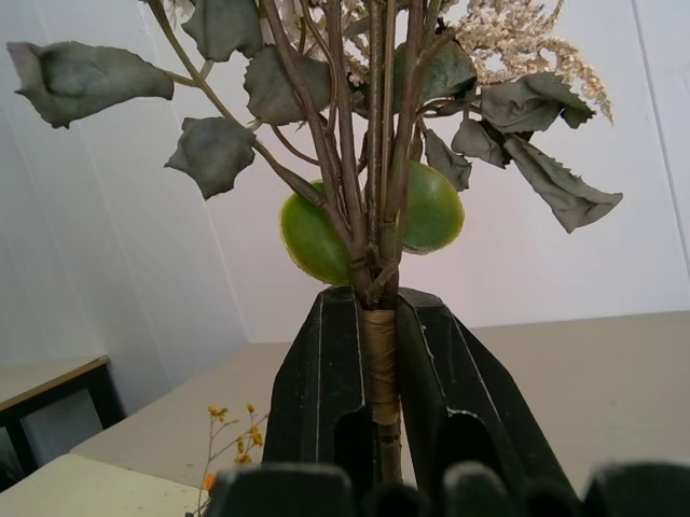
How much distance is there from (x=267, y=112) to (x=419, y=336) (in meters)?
0.06

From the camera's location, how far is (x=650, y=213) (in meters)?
0.49

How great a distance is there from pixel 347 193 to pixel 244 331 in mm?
838

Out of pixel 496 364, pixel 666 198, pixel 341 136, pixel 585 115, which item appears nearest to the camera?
pixel 496 364

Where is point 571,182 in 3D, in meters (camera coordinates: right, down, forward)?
(0.063, -0.021, 0.115)

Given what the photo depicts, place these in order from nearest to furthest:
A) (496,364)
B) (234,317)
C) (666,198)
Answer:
(496,364)
(666,198)
(234,317)

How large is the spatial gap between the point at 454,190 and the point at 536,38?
46 mm

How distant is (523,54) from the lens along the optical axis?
11.2 cm

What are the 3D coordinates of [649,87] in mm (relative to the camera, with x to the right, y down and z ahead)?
(345, -190, 468)

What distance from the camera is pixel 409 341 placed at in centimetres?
7.8

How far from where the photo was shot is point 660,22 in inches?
17.80

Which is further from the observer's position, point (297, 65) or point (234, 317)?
point (234, 317)

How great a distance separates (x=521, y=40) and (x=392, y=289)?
75 mm

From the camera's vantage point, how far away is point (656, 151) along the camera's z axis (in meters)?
0.48

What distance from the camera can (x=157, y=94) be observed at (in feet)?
0.38

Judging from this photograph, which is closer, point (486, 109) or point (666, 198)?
point (486, 109)

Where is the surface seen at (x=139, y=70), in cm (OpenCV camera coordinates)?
(-5.3, -5.0, 11.3)

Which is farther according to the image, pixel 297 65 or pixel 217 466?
pixel 217 466

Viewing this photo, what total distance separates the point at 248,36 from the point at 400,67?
1.43 inches

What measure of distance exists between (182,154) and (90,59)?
3.7 centimetres

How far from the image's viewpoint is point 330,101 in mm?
97

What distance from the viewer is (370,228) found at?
0.314ft

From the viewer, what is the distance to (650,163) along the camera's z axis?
48.1 cm
